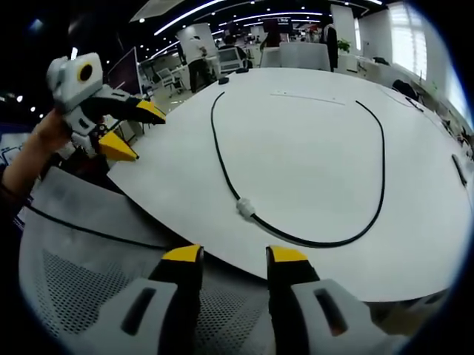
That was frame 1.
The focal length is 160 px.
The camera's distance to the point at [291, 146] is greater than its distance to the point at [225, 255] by 117 mm.
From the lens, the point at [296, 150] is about 313 mm away.
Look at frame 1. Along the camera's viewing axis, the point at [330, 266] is 162 mm out.
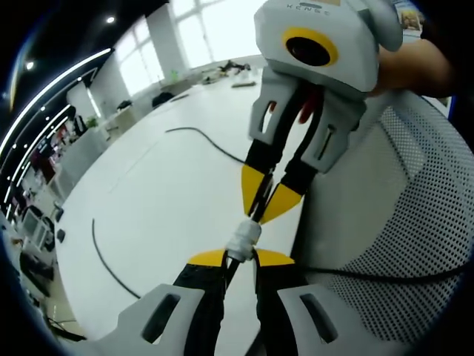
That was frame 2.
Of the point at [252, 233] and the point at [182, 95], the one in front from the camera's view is the point at [252, 233].
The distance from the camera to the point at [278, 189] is 119 mm.
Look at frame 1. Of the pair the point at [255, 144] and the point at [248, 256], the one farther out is the point at [255, 144].
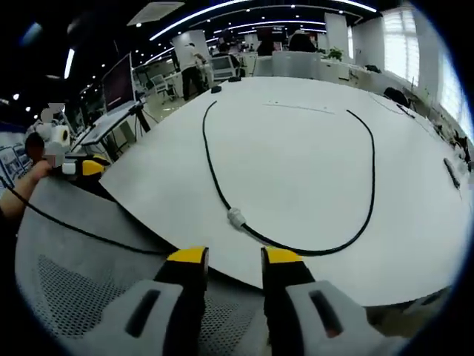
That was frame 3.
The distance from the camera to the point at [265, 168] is 303 mm.
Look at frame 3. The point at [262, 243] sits 213 mm from the camera.
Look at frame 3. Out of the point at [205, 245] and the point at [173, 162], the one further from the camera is the point at [173, 162].
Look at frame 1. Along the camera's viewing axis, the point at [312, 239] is 195 mm out.
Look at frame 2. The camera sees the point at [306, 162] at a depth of 105 mm.
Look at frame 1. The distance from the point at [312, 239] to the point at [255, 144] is 239 mm.
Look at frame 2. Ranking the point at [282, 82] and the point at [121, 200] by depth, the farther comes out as the point at [121, 200].
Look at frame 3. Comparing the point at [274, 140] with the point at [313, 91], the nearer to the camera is the point at [274, 140].
